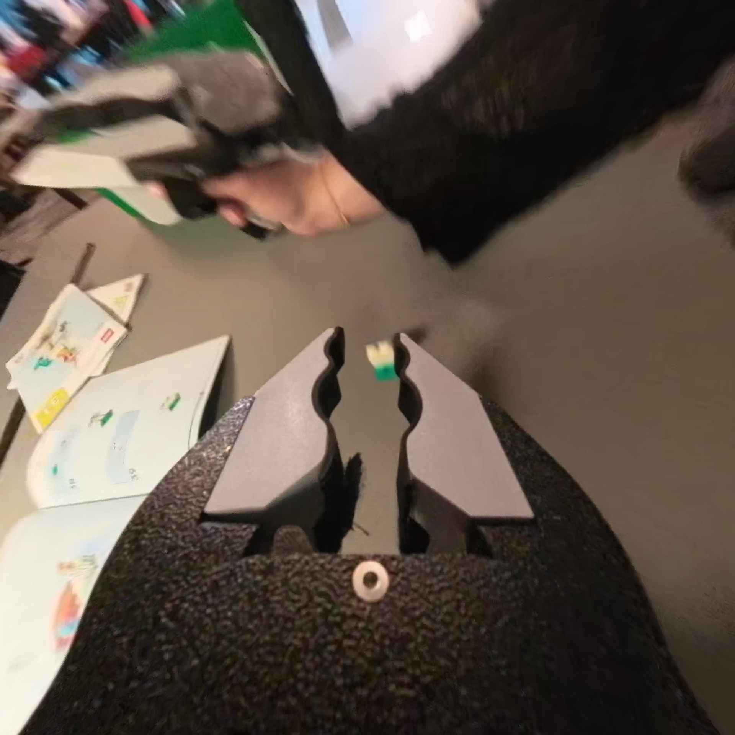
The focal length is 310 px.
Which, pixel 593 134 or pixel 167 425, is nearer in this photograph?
pixel 593 134

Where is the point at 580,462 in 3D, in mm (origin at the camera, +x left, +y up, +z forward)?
(-97, -43, 140)

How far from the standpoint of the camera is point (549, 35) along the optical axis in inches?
6.26

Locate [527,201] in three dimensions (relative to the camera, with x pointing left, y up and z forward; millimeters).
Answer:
(-104, 107, 200)

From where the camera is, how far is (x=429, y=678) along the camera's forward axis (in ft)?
0.133

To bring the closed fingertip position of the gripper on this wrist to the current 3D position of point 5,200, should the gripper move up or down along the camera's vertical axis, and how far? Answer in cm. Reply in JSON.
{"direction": "up", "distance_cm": 204.7}

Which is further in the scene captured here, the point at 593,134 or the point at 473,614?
the point at 593,134

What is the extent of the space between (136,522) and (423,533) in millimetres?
126

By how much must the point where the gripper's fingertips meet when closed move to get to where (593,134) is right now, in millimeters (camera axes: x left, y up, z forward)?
(-135, 124, 32)

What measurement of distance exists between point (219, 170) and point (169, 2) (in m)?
3.691

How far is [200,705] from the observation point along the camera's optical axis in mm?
38

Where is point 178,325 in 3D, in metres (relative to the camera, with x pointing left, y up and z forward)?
(0.182, 0.040, 0.297)

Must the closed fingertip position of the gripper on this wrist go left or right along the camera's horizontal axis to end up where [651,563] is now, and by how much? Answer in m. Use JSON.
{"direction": "right", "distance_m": 0.109}

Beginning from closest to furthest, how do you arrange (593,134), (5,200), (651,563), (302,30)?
(651,563), (302,30), (593,134), (5,200)

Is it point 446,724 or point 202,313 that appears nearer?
point 446,724

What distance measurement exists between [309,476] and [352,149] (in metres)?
0.221

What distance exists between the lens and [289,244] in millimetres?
287

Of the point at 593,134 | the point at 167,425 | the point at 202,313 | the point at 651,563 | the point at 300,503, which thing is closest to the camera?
the point at 300,503

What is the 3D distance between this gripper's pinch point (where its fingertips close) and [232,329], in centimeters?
16.6

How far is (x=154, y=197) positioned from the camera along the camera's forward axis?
0.670 feet

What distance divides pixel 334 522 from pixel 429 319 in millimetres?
133

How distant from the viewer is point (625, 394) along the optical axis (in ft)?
0.475

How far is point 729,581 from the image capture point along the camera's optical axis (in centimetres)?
11.0

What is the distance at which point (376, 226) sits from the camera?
0.252 metres

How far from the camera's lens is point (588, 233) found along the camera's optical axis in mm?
184

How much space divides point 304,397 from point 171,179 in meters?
0.185

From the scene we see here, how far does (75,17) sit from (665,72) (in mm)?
5114
